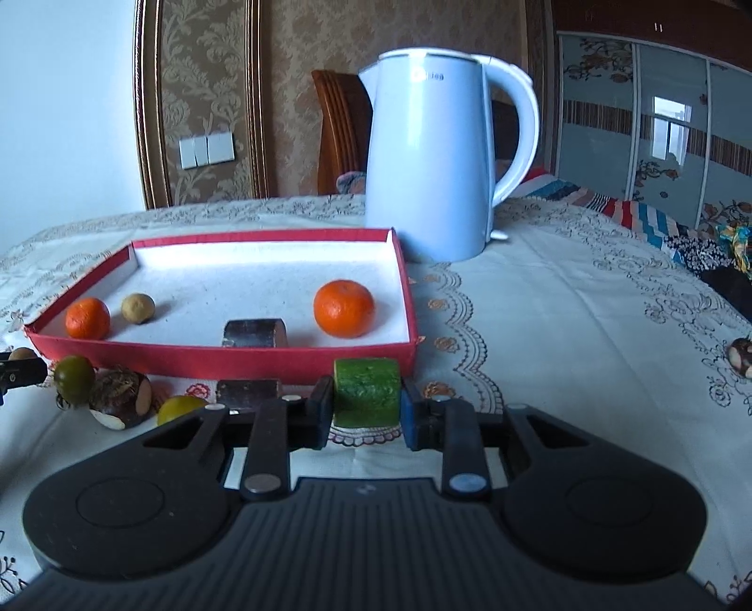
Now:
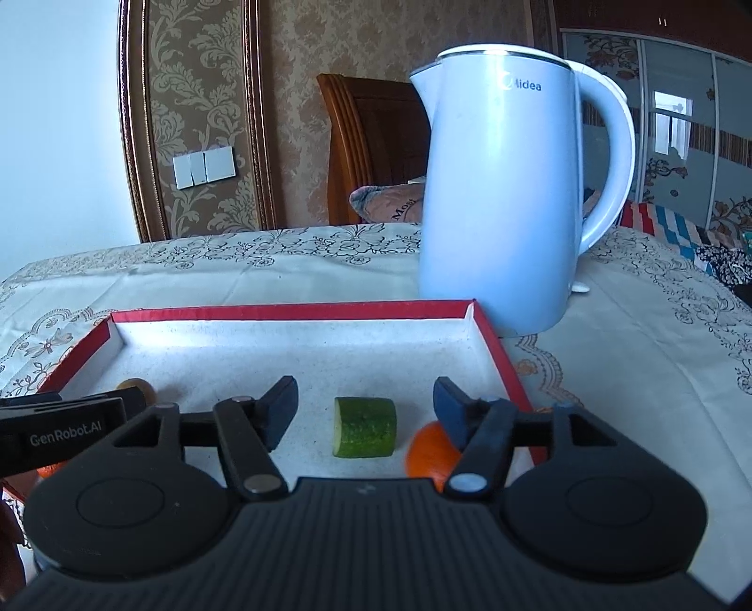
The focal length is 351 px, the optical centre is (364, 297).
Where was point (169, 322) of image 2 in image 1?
[175, 246]
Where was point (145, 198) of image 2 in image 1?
[153, 175]
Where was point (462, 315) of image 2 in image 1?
[383, 240]
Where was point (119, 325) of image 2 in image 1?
[137, 250]
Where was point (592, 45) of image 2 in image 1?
[588, 48]
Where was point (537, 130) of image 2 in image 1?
[443, 108]
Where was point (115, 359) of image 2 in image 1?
[130, 277]
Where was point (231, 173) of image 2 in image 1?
[231, 156]
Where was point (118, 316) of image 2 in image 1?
[137, 243]
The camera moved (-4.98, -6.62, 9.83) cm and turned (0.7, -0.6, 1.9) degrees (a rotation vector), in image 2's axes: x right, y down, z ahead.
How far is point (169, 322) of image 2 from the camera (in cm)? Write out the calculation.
In image 1: (175, 246)
Lens distortion: too large to triangulate
Estimated depth: about 25.8 cm
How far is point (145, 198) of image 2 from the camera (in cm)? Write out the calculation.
In image 1: (153, 175)
Lens distortion: too large to triangulate
Estimated depth: about 74.4 cm
